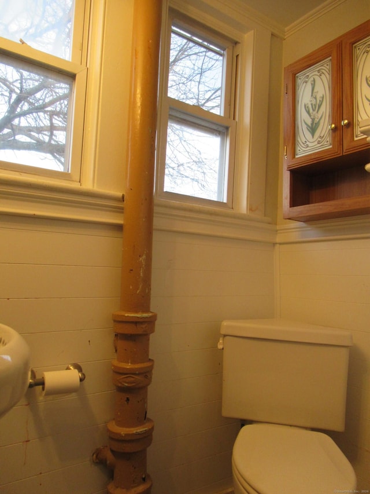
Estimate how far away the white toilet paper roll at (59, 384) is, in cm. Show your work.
Endpoints: (44, 384), (79, 380)
Physical span ≈ 11.3 cm
Span in the image = √((79 - 44)² + (384 - 380)²) = 35 px
Focal length ≈ 330 px
Distance from the camera = focal length × physical span / span in the image = 330 × 11.3 / 35 = 106.5 cm
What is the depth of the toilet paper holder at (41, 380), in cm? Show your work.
Endpoints: (29, 381), (84, 374)
Physical span ≈ 18.4 cm
Span in the image = √((84 - 29)² + (381 - 374)²) = 55 px
Distance from the camera = focal length × physical span / span in the image = 330 × 18.4 / 55 = 110.4 cm
